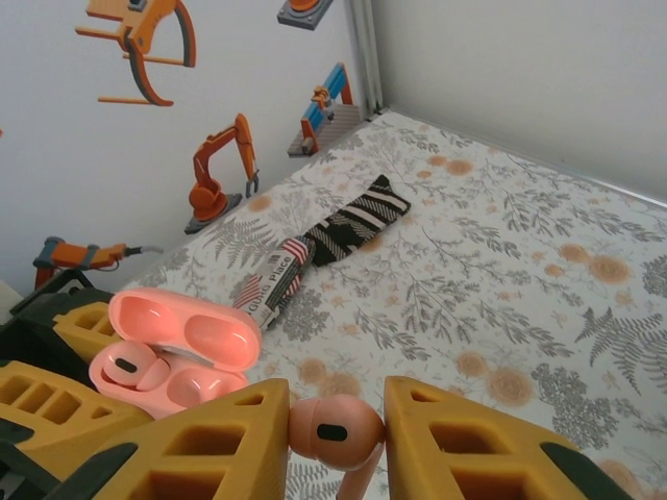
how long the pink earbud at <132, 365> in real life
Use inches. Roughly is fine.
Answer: 1 in
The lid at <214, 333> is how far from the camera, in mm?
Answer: 148 mm
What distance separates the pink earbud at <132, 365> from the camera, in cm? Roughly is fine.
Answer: 14 cm
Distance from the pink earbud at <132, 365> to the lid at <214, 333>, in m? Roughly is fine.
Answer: 0.03 m
